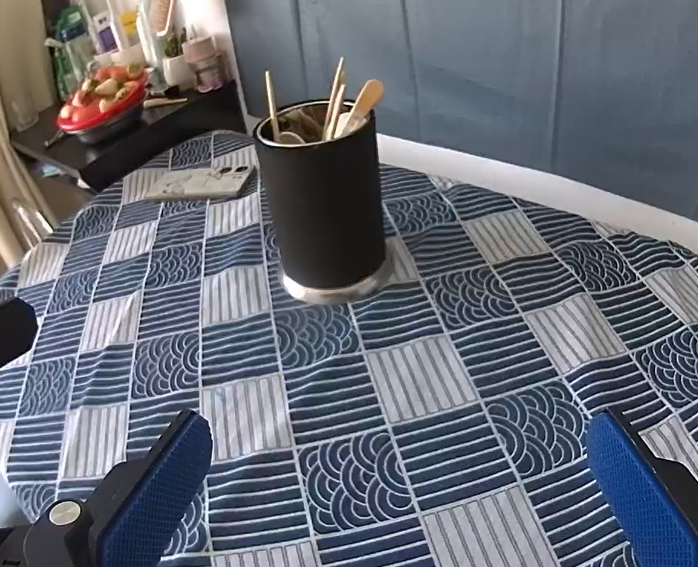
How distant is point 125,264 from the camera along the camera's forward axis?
54.4cm

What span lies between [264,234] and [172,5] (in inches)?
18.02

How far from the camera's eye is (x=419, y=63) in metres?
0.576

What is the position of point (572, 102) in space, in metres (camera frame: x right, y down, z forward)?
(0.258, -0.214, 0.478)

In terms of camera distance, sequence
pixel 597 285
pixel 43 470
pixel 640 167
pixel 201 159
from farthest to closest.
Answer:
1. pixel 201 159
2. pixel 640 167
3. pixel 597 285
4. pixel 43 470

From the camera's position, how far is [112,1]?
866 mm

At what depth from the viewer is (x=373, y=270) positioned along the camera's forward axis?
45.4 cm

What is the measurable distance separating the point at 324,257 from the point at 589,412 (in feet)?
0.859

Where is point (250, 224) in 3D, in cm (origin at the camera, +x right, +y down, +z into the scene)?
(-12.0, -7.1, 56.4)

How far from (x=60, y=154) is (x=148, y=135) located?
0.188 meters

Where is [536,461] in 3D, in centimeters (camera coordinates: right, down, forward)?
(13.2, 12.9, 30.3)

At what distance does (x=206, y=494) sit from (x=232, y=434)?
56 mm

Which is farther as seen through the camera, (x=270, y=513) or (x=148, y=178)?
(x=148, y=178)

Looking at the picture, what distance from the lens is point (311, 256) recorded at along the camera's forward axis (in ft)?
1.398

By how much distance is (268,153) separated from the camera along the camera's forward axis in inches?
14.56

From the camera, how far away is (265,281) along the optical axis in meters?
0.486

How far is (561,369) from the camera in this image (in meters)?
0.359

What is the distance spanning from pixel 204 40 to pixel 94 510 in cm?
86.6

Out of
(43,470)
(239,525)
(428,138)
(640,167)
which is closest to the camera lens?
(239,525)

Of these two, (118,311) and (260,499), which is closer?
(260,499)

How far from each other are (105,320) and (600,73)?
2.016ft

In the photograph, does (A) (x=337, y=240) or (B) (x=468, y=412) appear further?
(A) (x=337, y=240)

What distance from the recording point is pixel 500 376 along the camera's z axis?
1.195 feet
